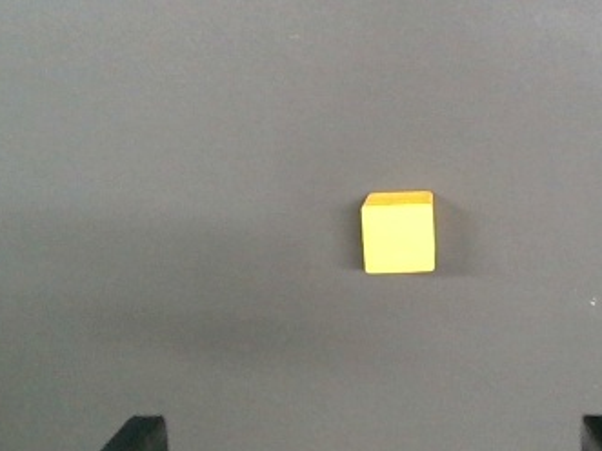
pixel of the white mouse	No white mouse in this image.
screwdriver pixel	Not in view.
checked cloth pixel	Not found.
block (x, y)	[397, 233]
